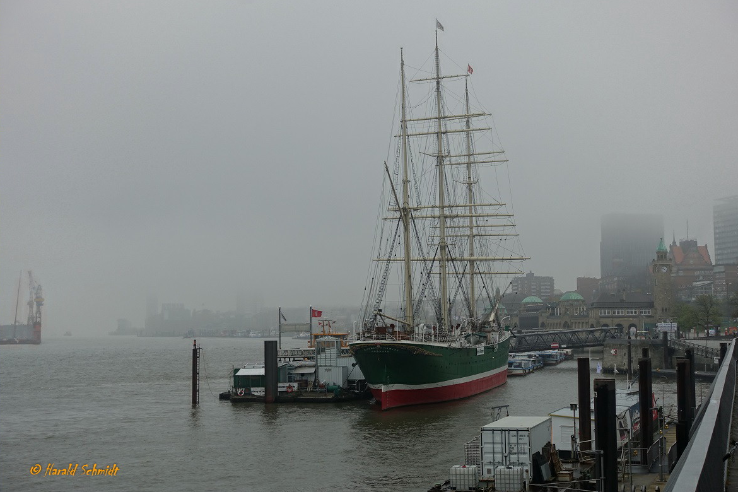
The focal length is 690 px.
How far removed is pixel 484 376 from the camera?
226 feet

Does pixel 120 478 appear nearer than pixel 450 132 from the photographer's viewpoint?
Yes

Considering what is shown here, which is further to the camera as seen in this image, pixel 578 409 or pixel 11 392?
pixel 11 392

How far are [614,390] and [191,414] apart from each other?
41924mm

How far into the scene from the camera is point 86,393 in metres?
74.6

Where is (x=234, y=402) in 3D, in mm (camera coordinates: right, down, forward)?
(-11399, 13288, 58812)

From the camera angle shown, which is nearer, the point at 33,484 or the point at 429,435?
the point at 33,484

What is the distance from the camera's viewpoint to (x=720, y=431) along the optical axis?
9.79 meters

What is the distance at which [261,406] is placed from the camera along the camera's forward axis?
56363mm

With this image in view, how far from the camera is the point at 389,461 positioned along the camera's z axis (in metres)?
35.1

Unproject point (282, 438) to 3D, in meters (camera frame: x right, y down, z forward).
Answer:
(-5.25, 11.77, 42.19)

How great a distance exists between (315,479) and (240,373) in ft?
106

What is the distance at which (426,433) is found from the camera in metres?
43.1

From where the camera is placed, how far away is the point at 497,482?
23252 millimetres

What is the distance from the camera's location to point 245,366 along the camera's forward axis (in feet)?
224

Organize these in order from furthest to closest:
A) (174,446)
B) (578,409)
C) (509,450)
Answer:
(174,446) > (578,409) > (509,450)

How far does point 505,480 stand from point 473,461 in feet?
12.4

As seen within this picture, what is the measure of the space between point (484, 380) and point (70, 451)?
1593 inches

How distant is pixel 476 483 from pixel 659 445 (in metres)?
9.92

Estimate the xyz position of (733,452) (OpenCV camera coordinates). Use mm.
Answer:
(7119, 4033, 13447)

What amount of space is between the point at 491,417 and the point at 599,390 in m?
32.6

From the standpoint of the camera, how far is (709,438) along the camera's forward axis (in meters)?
7.37

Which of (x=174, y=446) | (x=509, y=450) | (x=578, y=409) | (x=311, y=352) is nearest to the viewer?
(x=509, y=450)
